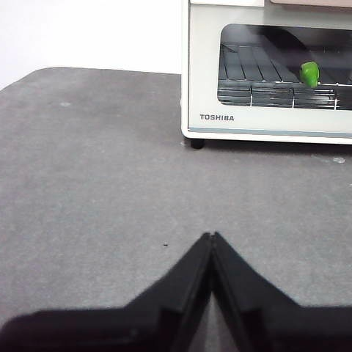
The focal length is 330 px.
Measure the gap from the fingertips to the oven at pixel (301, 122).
0.321 m.

